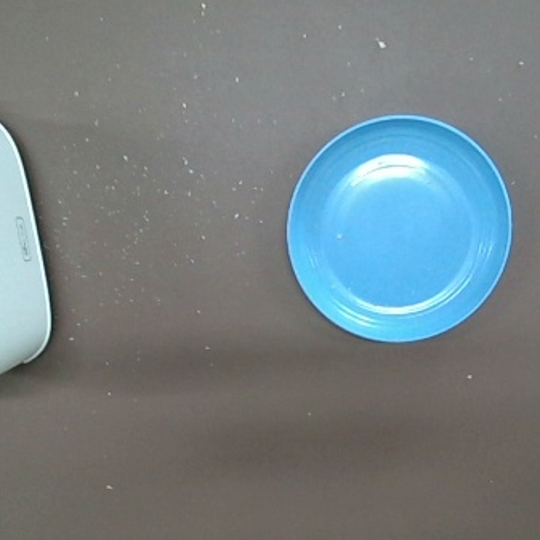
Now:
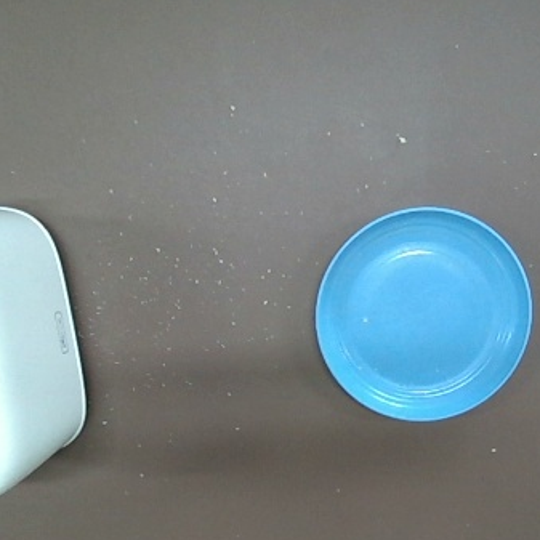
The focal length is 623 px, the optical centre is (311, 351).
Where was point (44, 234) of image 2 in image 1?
[4, 136]
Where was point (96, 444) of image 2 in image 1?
[63, 361]
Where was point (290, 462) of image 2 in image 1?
[261, 384]
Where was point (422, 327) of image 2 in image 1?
[398, 245]
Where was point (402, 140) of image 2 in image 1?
[382, 44]
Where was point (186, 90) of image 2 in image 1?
out of view
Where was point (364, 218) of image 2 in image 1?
[340, 129]
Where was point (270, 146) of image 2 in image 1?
[242, 48]
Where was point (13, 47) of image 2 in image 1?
out of view
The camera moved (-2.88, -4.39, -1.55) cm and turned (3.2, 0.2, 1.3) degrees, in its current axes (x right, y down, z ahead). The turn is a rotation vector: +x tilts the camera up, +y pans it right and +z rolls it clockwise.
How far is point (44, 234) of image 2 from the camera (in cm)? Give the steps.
Same point in image 1: (4, 136)
Lens distortion: small
Corrected for the turn = (4, 136) rotated by (-3.2, -0.2, -1.3) degrees = (2, 181)
Parallax in y = 181 - 234 = -53 px
Pixels from centre = 181 - 351 = -170 px
Depth = (focal length * move down - pixels from centre * move ahead) / parallax = (623 * (-4.39) - (-170) * (-1.55)) / (-53) = (-2734.97 - 263.5) / (-53) = -2998.47 / (-53) = 56.6 cm
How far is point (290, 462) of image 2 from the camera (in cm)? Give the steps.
Same point in image 1: (261, 384)
Lens distortion: small
Corrected for the turn = (261, 384) rotated by (-3.2, -0.2, -1.3) degrees = (260, 420)
Parallax in y = 420 - 462 = -42 px
Pixels from centre = 420 - 351 = 69 px
Depth = (focal length * move down - pixels from centre * move ahead) / parallax = (623 * (-4.39) - 69 * (-1.55)) / (-42) = (-2734.97 - (-106.95)) / (-42) = -2628.02 / (-42) = 62.6 cm
